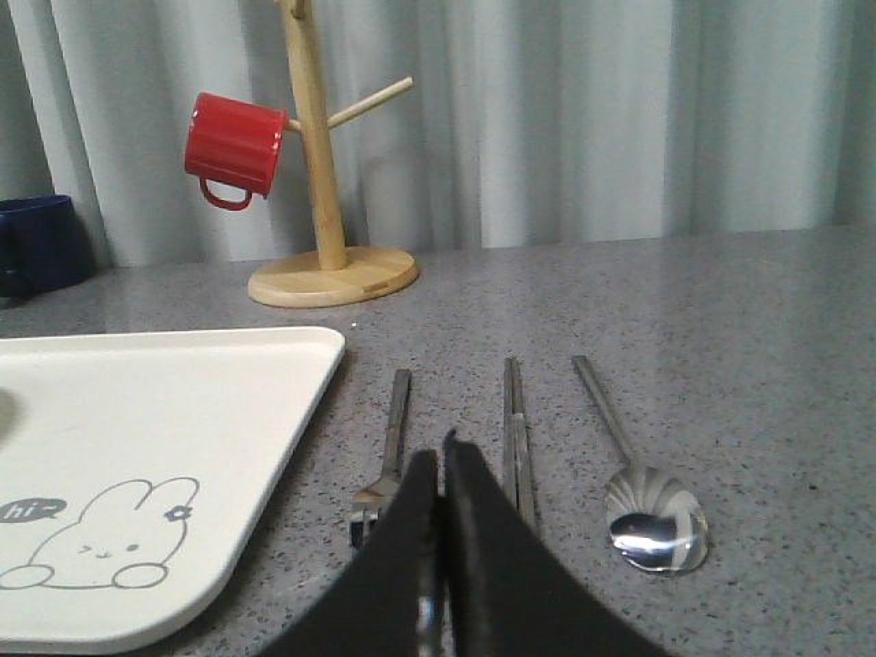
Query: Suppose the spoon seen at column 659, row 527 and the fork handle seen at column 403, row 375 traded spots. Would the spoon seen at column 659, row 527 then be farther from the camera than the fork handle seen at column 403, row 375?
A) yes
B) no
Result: A)
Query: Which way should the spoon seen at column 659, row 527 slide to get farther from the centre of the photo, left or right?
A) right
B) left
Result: A)
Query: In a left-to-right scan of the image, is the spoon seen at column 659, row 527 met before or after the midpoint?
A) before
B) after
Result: B)
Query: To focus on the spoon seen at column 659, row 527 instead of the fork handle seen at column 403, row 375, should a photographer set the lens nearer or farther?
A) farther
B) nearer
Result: B)
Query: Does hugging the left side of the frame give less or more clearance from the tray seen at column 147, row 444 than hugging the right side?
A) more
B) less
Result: B)
